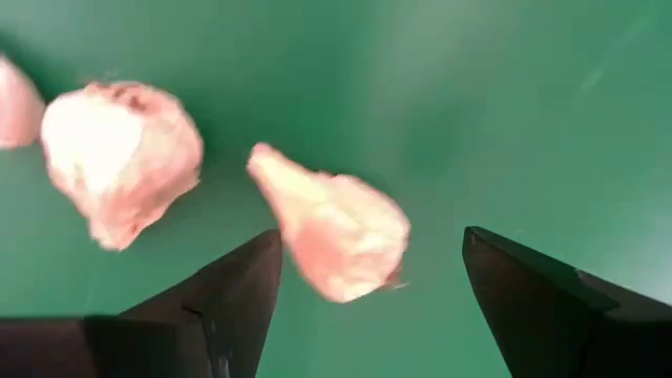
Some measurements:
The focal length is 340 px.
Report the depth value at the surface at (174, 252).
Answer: 14.8 cm
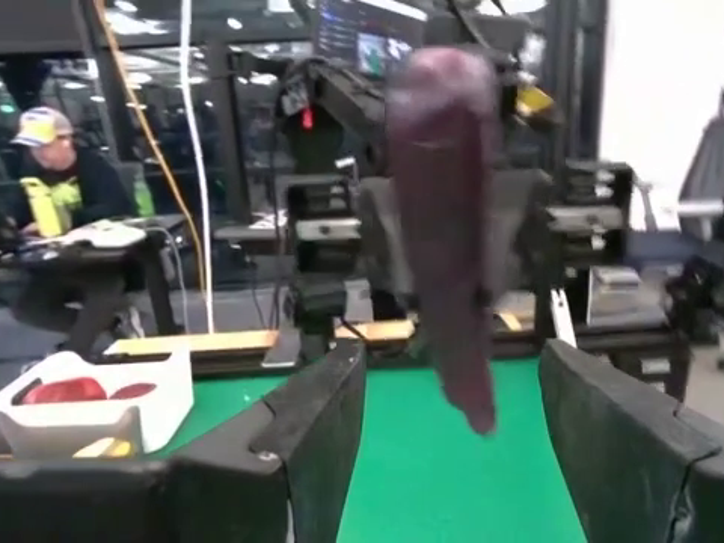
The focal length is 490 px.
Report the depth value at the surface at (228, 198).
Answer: 113.7 cm
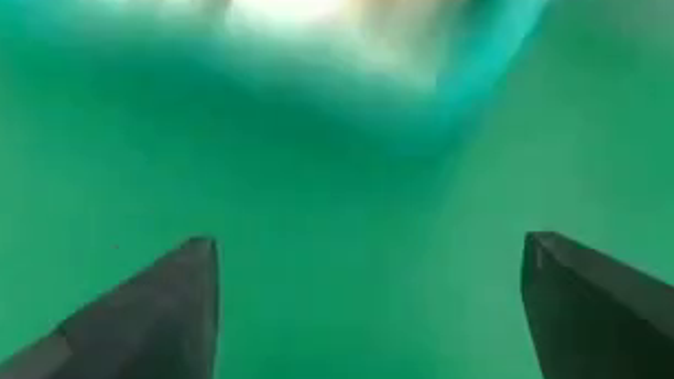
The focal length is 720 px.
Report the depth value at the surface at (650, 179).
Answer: 21.3 cm
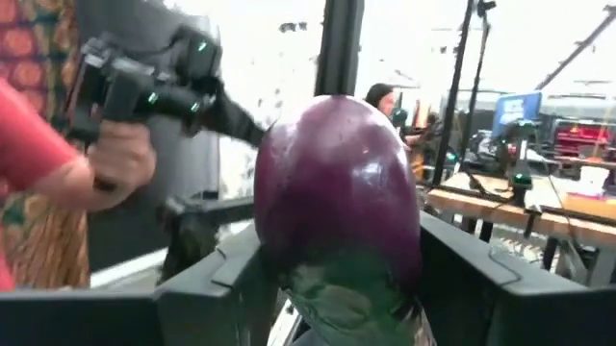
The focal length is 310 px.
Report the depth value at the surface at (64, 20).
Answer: 148.6 cm
